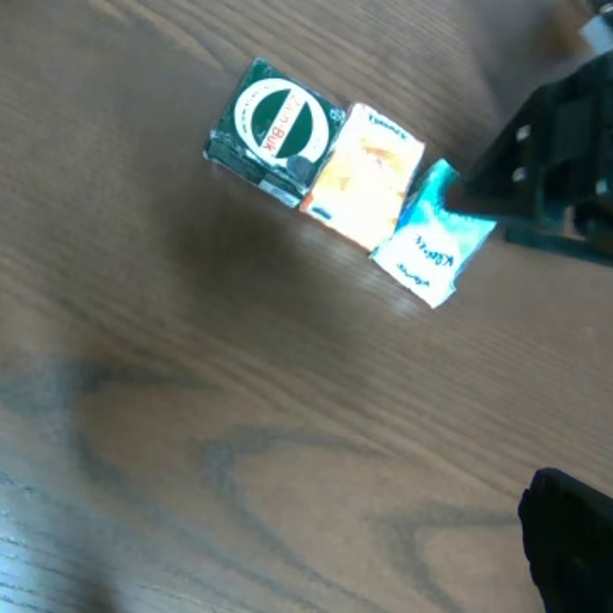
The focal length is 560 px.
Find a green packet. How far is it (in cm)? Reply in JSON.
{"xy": [274, 133], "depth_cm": 30.6}
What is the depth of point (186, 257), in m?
0.300
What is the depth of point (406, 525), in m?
0.300
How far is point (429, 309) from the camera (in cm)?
33.8
